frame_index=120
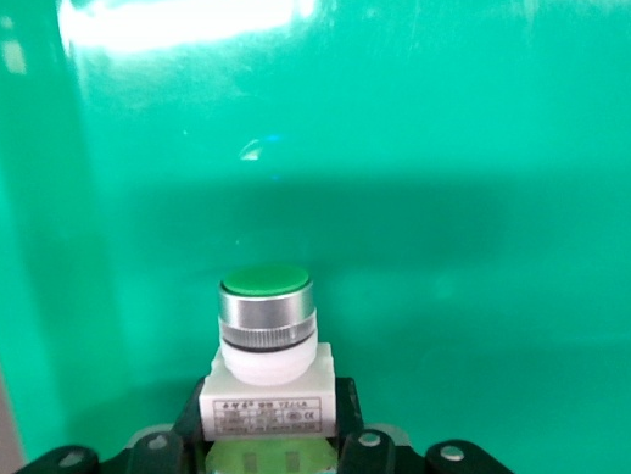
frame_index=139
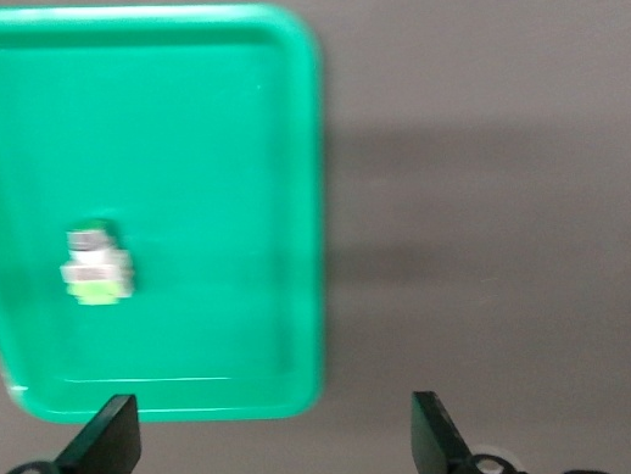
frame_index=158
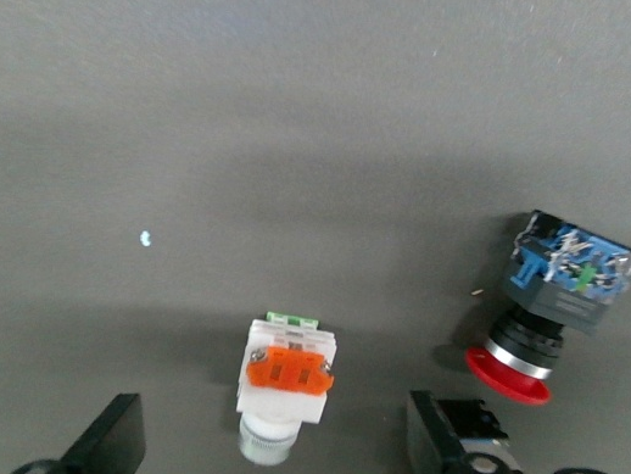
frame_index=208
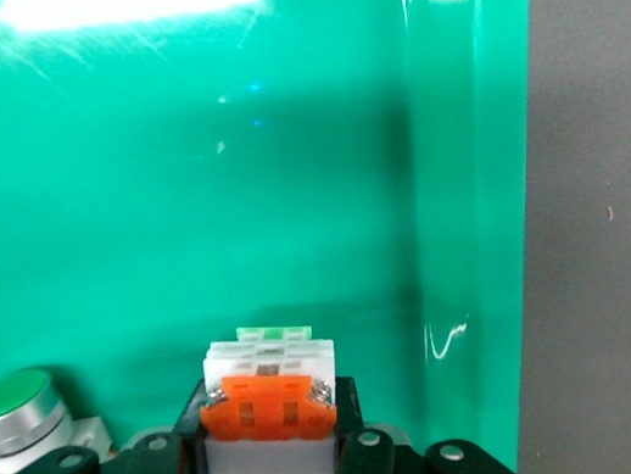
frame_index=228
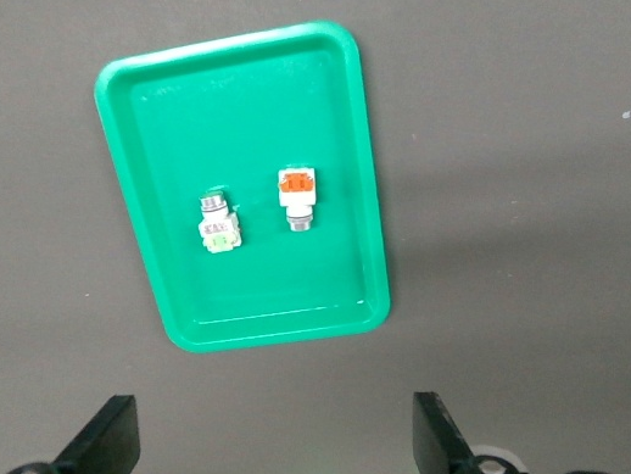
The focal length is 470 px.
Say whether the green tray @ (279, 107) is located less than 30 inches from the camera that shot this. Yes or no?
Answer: yes
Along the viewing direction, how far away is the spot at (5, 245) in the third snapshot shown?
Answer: 7.5 inches
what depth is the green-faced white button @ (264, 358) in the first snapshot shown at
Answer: 5.2 inches
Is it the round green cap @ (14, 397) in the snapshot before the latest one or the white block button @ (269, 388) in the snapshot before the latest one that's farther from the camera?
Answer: the round green cap
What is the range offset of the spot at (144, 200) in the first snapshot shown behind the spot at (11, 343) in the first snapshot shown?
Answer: 0.9 inches
